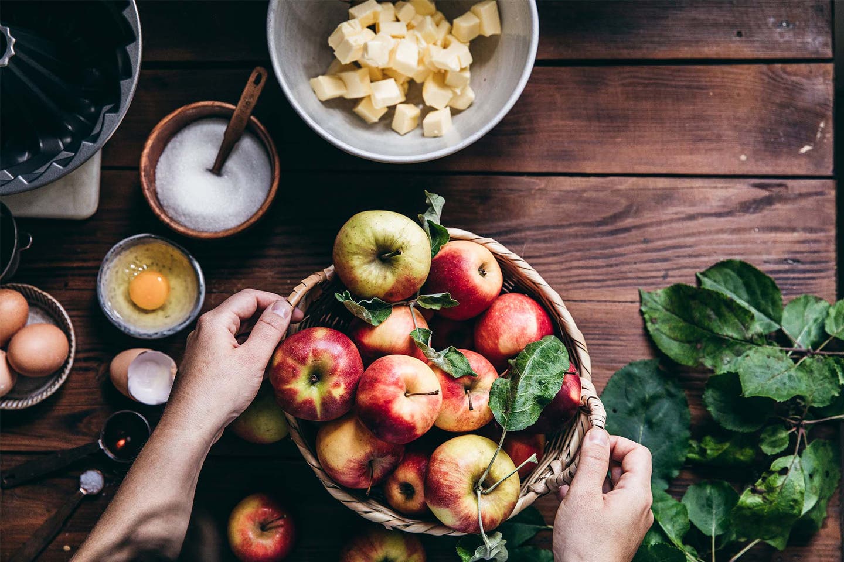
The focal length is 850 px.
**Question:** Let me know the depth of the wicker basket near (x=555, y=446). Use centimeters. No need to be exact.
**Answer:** 78 centimeters, roughly.

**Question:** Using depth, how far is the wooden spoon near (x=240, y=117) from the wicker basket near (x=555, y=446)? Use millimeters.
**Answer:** It's about 427 millimeters.

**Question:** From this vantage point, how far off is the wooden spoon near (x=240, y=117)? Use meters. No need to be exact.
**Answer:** The wooden spoon near (x=240, y=117) sits about 0.80 meters away.

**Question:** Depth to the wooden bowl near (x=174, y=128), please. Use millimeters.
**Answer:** 841 millimeters, roughly.

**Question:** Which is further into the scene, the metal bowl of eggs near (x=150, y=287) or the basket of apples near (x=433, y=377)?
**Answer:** It's the metal bowl of eggs.

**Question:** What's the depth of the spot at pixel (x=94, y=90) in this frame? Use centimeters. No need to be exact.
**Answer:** About 80 centimeters from the camera.

